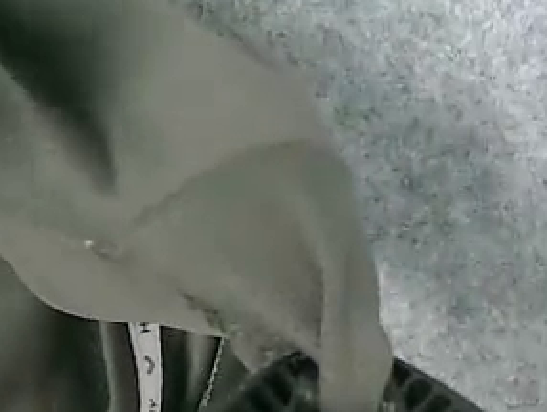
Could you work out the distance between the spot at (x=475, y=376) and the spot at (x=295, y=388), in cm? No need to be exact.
About 16 centimeters
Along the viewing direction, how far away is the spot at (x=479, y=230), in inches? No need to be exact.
About 10 inches
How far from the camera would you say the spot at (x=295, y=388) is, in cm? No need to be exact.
About 13 centimeters
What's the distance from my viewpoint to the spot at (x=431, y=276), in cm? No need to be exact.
About 26 centimeters
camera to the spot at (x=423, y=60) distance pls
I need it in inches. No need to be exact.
About 10 inches
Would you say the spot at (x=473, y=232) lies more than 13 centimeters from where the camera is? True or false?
True
